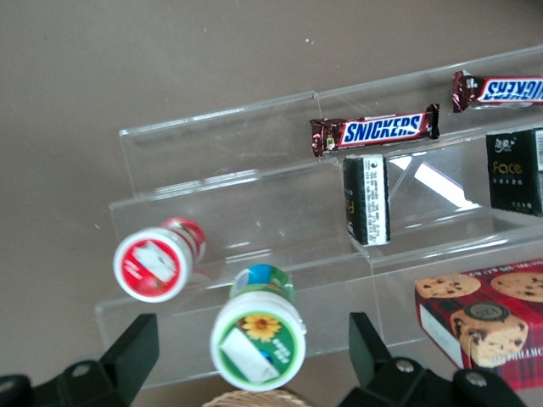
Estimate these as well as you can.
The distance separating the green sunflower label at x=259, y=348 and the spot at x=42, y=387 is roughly eleven centimetres.
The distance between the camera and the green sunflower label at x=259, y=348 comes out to eighteen centimetres.
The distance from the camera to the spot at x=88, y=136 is forty centimetres.
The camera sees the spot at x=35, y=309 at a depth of forty-two centimetres.
